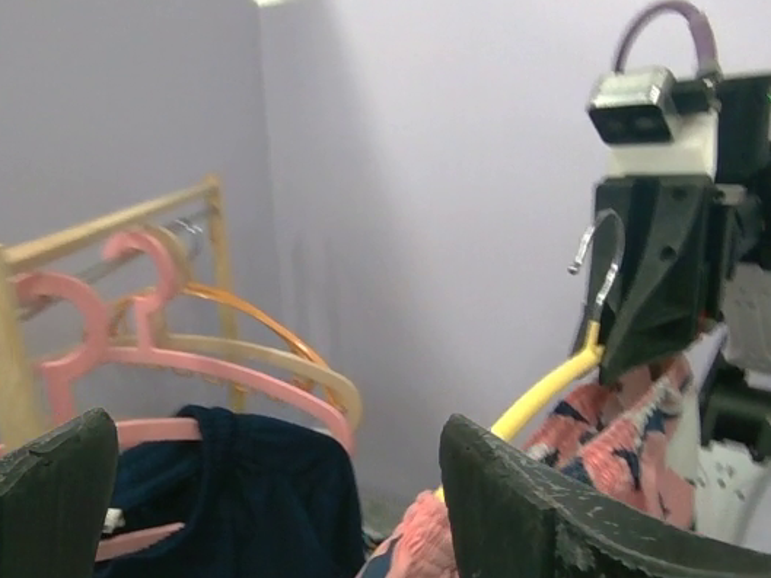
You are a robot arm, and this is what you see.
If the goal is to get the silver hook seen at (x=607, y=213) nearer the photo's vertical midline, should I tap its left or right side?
right

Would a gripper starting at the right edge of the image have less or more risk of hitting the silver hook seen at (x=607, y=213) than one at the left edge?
more

